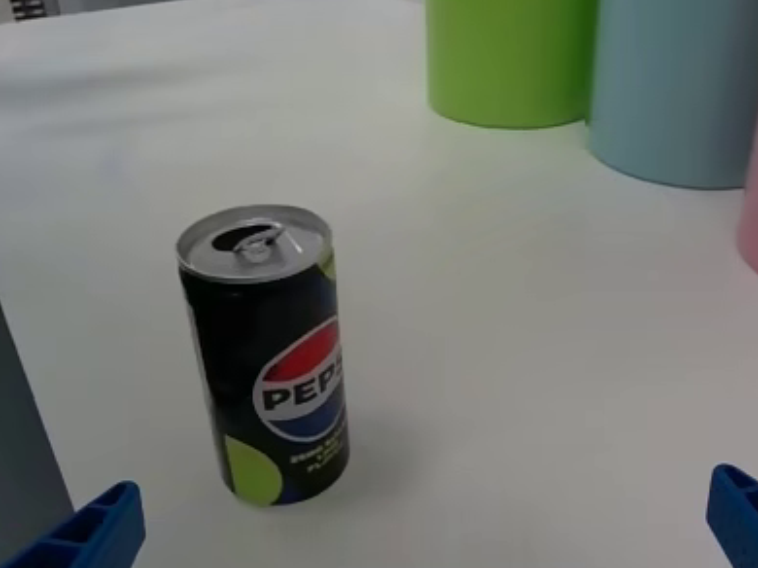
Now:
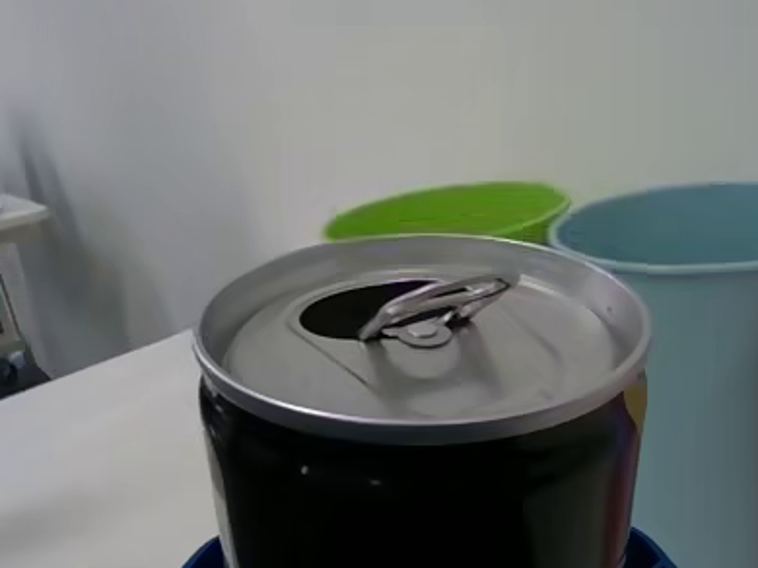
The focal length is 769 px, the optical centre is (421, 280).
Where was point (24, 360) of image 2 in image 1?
hidden
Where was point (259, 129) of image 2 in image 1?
out of view
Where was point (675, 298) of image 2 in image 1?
out of view
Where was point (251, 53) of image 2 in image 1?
out of view
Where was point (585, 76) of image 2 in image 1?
out of view
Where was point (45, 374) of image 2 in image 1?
hidden
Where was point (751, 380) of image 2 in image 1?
out of view
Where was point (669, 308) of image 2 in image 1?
out of view
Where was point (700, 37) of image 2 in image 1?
out of view
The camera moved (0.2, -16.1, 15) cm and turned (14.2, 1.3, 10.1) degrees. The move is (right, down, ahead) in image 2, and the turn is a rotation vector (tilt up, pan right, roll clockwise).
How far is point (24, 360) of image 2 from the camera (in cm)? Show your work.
In image 1: hidden, so can't triangulate
Depth by eye ≈ 275.8 cm
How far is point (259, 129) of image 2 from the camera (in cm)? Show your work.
In image 1: out of view, so can't triangulate
Depth by eye ≈ 100.9 cm
